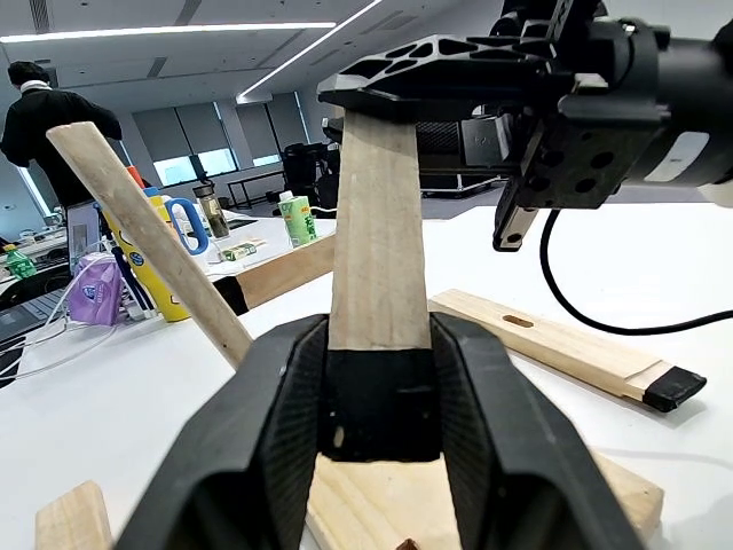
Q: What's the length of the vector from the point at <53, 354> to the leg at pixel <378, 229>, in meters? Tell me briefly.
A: Estimated: 0.716 m.
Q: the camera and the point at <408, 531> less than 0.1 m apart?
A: no
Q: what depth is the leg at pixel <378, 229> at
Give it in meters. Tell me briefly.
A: It's about 0.111 m away.
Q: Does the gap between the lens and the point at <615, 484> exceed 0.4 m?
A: no
